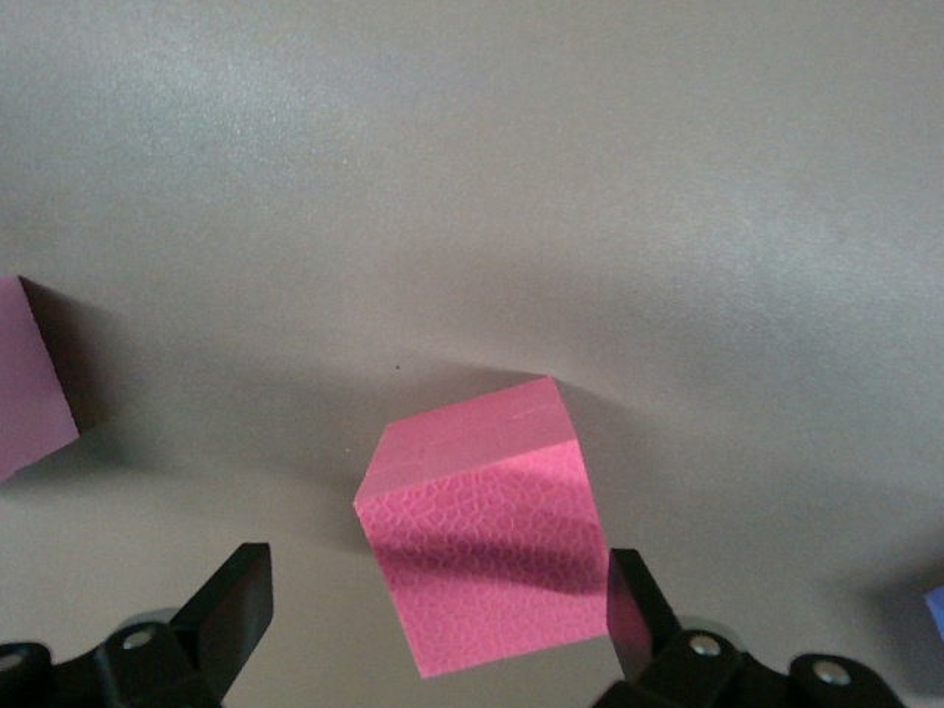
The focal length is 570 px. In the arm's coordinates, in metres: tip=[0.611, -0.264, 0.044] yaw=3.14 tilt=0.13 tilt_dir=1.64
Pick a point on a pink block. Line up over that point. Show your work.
Pink block: at (477, 509)
Where the gripper would land: (440, 576)
Error right in the image ~ 0.011 m
Error up in the image ~ 0.025 m
Image right, in the arm's axes = (cos(yaw), sin(yaw)) = (cos(3.14), sin(3.14)) = (-1.000, 0.002)
Image up, in the arm's axes = (-sin(yaw), cos(yaw)) = (-0.002, -1.000)
Move = error right * image right + error up * image up = 0.011 * (-1.000, 0.002) + 0.025 * (-0.002, -1.000) = (-0.011, -0.025) m
New position = tip + move = (0.611, -0.264) + (-0.011, -0.025) = (0.600, -0.289) m
Distance to move = sqrt((-0.011)**2 + (-0.025)**2) = 0.027 m
Lined up to begin with (within 0.02 m)? 0.027 >= 0.02, so no
